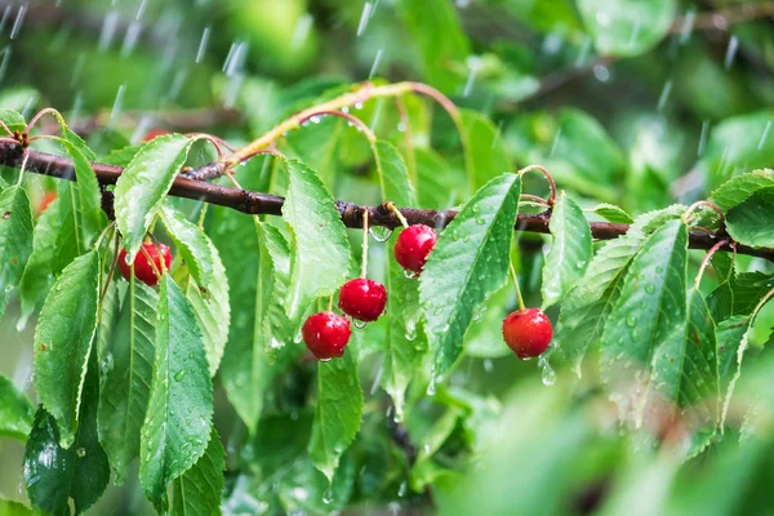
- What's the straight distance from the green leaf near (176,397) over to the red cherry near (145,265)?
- Best guess: 6.8 cm.
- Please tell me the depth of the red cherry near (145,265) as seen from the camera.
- About 48.5 cm.
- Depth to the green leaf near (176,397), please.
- Depth: 43.6 cm.
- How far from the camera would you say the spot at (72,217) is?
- It's 48.7 cm away.
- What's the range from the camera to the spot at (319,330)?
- The camera is 48.1 cm from the spot at (319,330).
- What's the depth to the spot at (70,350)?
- I'd estimate 44.6 cm.
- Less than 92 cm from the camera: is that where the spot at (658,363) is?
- Yes
